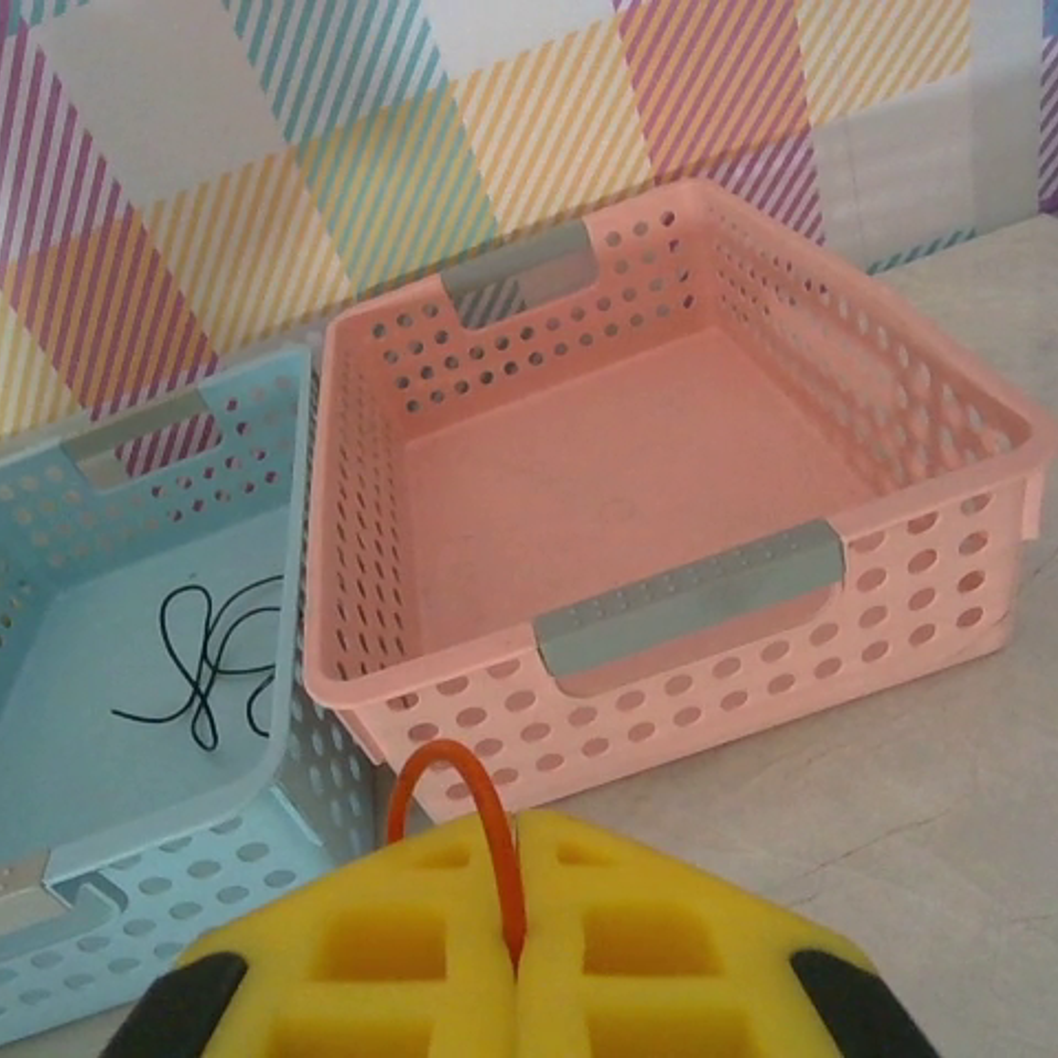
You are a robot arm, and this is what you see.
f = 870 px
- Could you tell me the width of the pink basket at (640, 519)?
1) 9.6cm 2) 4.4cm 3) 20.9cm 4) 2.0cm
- 3)
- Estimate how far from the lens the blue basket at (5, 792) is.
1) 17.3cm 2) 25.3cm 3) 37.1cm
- 3)
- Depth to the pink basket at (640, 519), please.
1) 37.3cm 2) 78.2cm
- 1)
